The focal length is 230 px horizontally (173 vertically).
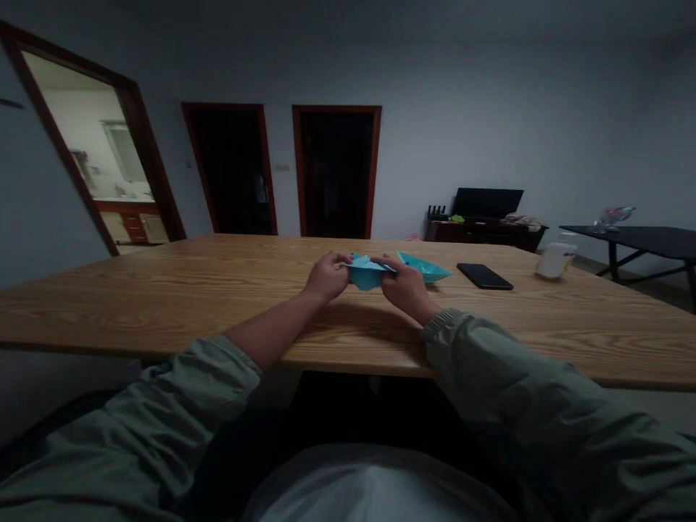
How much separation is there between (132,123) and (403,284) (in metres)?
2.62

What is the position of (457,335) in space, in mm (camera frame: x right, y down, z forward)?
(136, 122, 278)

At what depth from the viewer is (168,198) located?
2186 mm

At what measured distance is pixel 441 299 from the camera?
18.37 inches

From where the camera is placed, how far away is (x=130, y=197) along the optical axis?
2.89 m

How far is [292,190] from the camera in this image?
2.46 m

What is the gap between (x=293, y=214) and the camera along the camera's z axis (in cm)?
256.3

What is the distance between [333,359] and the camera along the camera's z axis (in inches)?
12.21

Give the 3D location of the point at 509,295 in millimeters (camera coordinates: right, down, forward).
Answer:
(351, 100, 482)

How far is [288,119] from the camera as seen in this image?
2.15 m

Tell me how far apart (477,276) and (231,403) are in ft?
1.89

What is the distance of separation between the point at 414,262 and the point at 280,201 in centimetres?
238.4

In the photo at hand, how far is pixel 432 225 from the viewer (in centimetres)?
246.5

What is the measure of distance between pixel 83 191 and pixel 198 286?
1.82 meters

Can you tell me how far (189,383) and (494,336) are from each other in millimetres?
337

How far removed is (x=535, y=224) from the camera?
7.475 feet

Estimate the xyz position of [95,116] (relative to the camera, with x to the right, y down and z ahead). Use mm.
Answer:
(-2212, -1691, 2027)
